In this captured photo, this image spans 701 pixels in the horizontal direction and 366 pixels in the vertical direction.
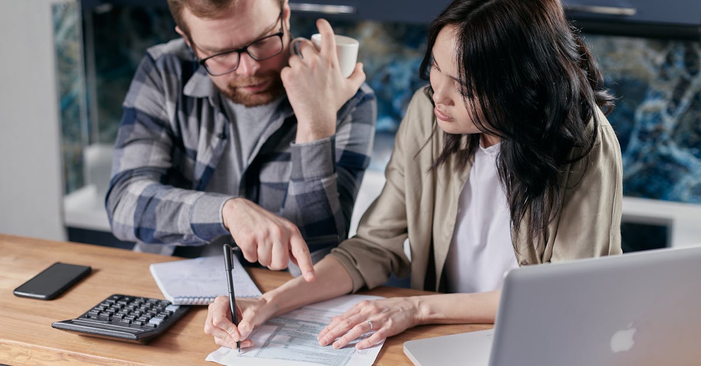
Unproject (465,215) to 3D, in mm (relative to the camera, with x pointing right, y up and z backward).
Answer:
(242, -68, -1408)

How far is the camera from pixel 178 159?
166 cm

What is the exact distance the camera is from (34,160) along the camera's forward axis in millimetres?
2658

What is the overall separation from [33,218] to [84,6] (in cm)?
88

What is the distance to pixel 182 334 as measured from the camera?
3.68 ft

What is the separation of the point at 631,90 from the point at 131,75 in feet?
6.78

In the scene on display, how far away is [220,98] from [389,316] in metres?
0.74

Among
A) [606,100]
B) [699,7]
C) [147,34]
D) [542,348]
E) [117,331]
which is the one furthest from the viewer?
[147,34]

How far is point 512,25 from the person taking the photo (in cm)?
110

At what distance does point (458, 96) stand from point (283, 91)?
564 mm

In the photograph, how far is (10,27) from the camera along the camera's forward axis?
2.52 m

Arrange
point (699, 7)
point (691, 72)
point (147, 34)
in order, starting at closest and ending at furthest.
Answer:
point (699, 7)
point (691, 72)
point (147, 34)

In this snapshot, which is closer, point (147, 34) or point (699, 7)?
point (699, 7)

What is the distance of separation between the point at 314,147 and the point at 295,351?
0.52 metres

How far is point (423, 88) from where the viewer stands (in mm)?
1404

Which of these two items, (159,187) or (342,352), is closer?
(342,352)

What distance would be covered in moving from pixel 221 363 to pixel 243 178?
65 cm

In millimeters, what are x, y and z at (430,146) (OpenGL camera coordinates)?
(166, 75, -1386)

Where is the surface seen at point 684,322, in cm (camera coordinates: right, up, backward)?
(45, -19, -90)

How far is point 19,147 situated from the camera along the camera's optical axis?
2.65 meters

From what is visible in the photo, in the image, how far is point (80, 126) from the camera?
273cm

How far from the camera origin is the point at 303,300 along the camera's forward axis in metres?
1.23

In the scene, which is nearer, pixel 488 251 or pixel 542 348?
pixel 542 348
